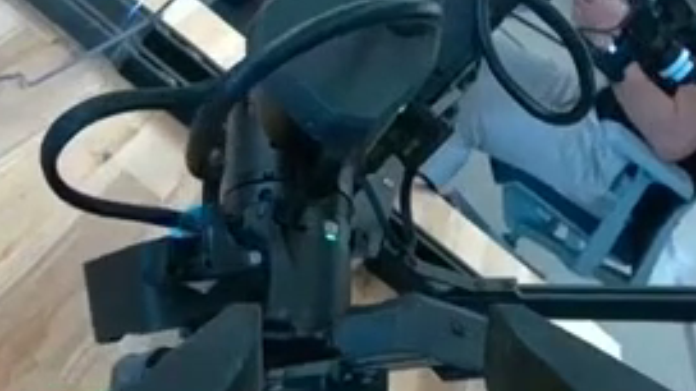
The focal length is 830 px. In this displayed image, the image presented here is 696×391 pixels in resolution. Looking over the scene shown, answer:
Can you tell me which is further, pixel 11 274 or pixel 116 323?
pixel 11 274

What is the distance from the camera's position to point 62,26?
61.7cm

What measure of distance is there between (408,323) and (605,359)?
0.614 ft

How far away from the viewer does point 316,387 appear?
0.304 m

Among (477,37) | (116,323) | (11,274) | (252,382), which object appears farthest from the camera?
(11,274)

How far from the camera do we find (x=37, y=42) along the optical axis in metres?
0.589

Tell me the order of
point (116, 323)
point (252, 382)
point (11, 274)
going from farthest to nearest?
point (11, 274)
point (116, 323)
point (252, 382)

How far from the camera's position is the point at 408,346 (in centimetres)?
27.4

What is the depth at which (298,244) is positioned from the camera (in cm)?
32.3

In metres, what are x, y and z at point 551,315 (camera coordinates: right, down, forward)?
(0.157, 0.093, 0.650)

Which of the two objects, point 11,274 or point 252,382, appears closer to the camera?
point 252,382

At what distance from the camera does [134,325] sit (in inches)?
12.00

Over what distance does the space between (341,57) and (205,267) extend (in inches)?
3.57

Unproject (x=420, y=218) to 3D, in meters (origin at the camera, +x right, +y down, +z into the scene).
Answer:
(0.067, 0.021, 0.774)

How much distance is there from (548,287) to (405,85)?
392 millimetres

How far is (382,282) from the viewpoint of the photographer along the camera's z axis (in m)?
0.664

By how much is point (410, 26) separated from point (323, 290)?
0.105m

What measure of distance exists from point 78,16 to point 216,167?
340mm

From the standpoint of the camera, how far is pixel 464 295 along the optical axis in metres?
0.663

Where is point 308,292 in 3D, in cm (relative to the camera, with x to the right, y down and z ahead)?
(-1.6, 3.7, 31.9)

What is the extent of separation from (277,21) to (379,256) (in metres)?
0.376

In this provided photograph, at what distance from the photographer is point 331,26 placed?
29.6 centimetres
